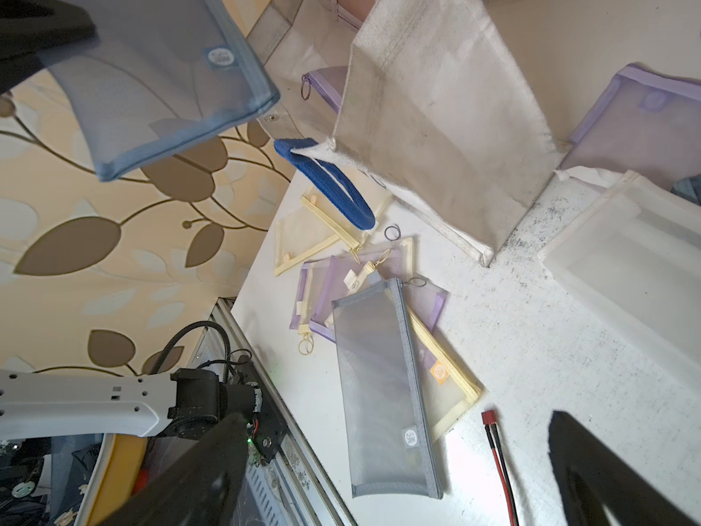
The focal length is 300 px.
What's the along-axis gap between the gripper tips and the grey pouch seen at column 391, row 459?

Approximately 6.1 inches.

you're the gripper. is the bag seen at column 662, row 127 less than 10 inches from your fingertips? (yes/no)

No.

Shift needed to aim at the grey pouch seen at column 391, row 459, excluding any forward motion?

Shift 0.1 inches left and 10.3 inches down.

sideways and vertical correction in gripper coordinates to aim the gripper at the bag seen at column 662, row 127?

Move the gripper 9.8 inches right and 2.7 inches up.

